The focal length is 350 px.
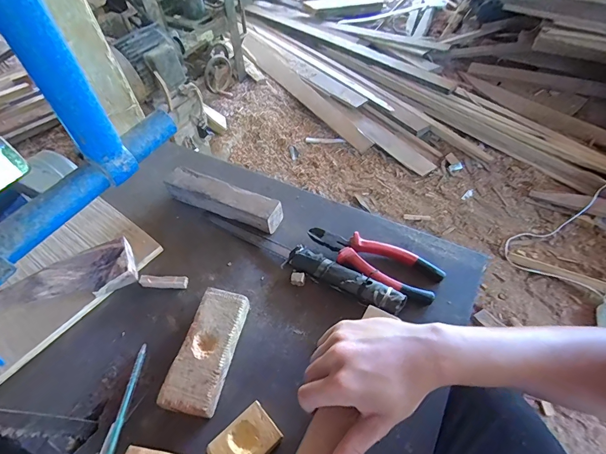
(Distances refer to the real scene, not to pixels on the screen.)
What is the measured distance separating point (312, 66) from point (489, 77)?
38.97 inches

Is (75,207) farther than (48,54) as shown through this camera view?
Yes

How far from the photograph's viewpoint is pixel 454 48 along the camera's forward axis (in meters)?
2.036

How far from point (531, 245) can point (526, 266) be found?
0.427 ft

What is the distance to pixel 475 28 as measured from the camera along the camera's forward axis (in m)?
2.187

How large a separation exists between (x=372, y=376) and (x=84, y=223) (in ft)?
1.582

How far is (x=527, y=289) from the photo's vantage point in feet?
4.160

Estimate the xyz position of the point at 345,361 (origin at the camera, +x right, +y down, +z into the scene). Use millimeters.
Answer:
(35, 112, 292)

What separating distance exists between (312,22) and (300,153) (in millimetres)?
1216

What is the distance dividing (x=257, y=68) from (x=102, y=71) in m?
1.310

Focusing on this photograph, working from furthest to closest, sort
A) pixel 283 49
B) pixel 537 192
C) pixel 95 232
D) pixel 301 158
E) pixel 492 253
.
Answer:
1. pixel 283 49
2. pixel 301 158
3. pixel 537 192
4. pixel 492 253
5. pixel 95 232

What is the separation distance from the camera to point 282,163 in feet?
5.840

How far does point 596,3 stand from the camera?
1475 millimetres

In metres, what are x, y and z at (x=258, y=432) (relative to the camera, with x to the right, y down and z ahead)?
(-0.045, 0.206, 0.347)

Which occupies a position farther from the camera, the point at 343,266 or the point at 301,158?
the point at 301,158

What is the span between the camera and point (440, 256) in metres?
0.490

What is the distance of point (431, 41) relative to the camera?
2177 mm

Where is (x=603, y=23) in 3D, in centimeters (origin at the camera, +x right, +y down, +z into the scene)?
(125.7, -85.2, 150.6)

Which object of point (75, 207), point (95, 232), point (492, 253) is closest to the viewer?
point (75, 207)

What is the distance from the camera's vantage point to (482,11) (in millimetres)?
1963

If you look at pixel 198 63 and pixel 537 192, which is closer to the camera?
pixel 537 192

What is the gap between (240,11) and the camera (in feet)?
6.335

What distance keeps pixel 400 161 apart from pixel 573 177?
0.710m
